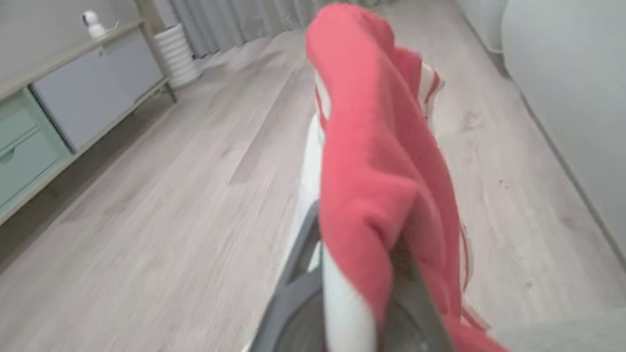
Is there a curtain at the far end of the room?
Yes, a grey one.
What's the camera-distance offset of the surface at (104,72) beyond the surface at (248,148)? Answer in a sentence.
The gap is 0.42 m.
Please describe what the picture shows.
A dark gripper holds a red and white piece of fabric above a pale wood-look floor, with a low cabinet on the left and a grey curtain in the background.
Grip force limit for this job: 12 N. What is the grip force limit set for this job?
12 N
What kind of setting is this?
It is an indoor room with a pale wood-look floor.
